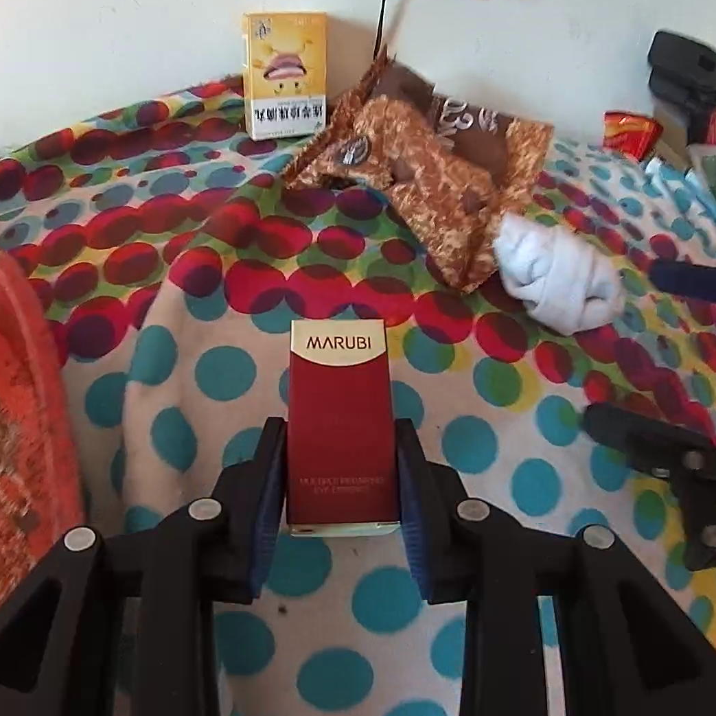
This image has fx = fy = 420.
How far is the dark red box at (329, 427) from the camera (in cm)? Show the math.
Real size ≈ 2.7 cm
Endpoints: (287, 427), (395, 427)
Size in pixels = 395 − 287 = 108 px
Distance = focal length × real size ÷ size in pixels = 420 × 2.7 ÷ 108 = 10.5 cm
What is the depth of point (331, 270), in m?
0.198
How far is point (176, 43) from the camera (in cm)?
22.8
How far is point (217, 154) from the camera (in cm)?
24.8
